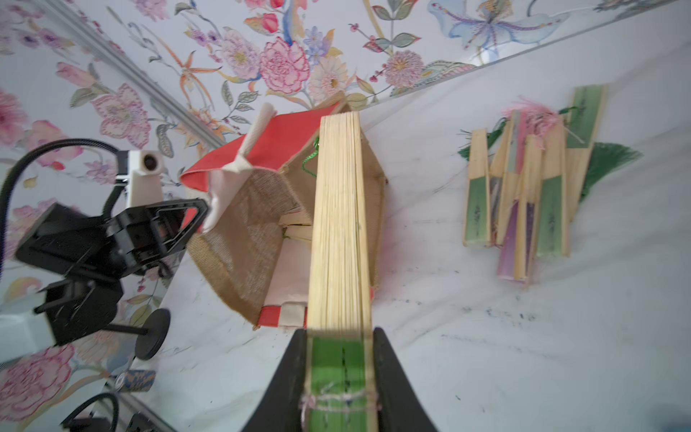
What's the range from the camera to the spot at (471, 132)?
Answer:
It's roughly 42.7 cm from the lens.
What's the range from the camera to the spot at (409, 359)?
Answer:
It's roughly 31.8 cm from the lens.
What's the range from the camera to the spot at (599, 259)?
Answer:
It's roughly 26.9 cm from the lens.
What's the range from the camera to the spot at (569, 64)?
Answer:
It's roughly 38.9 cm from the lens.
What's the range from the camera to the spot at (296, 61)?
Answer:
It's roughly 62.7 cm from the lens.
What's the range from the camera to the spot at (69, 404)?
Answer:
It's roughly 59.7 cm from the lens.
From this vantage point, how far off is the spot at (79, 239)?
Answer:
Depth: 30.2 cm.
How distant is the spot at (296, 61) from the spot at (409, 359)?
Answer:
I'd say 65.5 cm.
